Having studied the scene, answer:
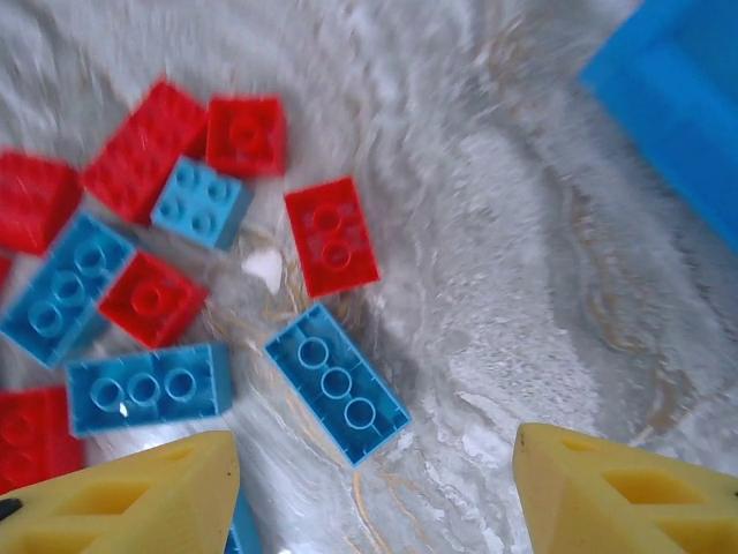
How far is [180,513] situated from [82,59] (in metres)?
0.25

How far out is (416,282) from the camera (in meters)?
0.21

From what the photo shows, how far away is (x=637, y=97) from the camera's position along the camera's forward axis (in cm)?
17.6

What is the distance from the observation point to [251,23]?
0.23 metres

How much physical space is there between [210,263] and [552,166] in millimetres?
173

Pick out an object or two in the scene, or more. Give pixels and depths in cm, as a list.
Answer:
- blue brick (337, 382): 19.3 cm

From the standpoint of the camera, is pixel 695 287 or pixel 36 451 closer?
pixel 36 451

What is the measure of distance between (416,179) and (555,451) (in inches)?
6.43

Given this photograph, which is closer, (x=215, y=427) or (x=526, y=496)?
(x=526, y=496)

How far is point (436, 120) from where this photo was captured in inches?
8.73

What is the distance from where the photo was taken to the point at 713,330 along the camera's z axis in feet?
0.69

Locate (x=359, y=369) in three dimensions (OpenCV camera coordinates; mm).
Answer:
(-5, 40, 194)

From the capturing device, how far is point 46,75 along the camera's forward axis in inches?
8.98

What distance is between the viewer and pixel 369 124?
22.2 cm

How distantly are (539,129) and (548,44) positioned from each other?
45mm

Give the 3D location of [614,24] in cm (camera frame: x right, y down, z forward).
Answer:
(12.2, -12.7, 22.4)

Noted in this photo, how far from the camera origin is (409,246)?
0.22 metres

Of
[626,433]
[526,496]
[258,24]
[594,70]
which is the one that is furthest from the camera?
[258,24]
